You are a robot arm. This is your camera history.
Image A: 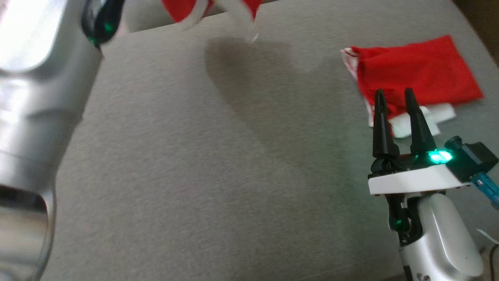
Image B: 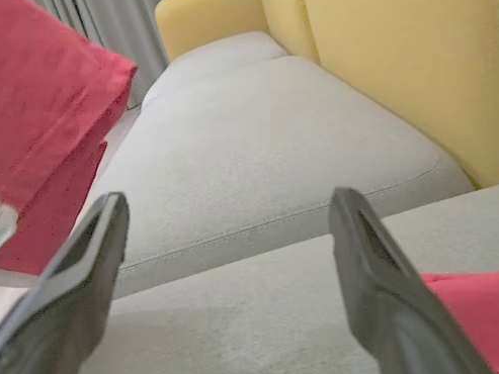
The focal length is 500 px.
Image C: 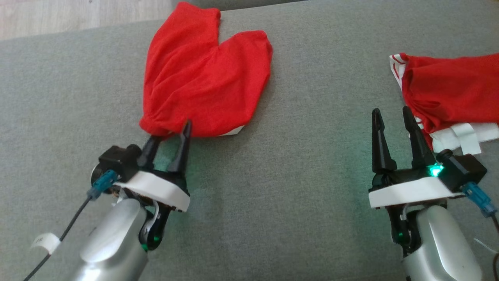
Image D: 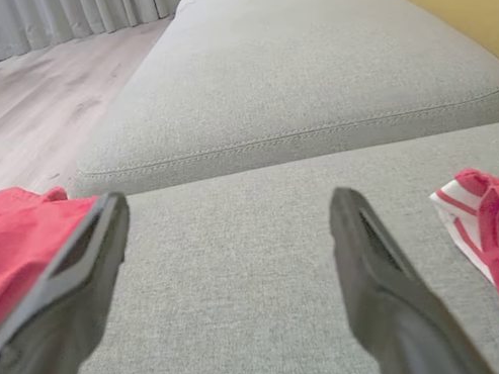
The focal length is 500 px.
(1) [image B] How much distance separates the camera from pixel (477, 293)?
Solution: 242 millimeters
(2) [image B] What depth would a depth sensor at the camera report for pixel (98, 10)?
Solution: 3456 millimeters
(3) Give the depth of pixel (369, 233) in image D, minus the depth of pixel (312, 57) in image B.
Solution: -1545 millimeters
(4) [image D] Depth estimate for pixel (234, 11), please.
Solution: 1054 millimeters
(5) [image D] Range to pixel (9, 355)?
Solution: 69 millimeters
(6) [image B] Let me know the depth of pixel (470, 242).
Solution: 373 millimeters
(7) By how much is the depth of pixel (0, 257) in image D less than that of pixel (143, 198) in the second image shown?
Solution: 413 millimeters
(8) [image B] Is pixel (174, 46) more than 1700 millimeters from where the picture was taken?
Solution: yep
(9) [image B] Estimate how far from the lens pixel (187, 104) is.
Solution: 1199 millimeters
